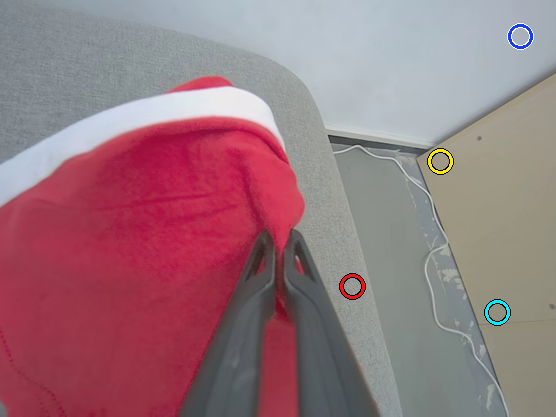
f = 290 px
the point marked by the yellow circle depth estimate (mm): 915
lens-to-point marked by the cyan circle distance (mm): 754
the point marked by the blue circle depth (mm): 547
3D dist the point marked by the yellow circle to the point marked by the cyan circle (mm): 484
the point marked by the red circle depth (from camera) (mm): 278
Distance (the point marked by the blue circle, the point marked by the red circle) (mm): 670
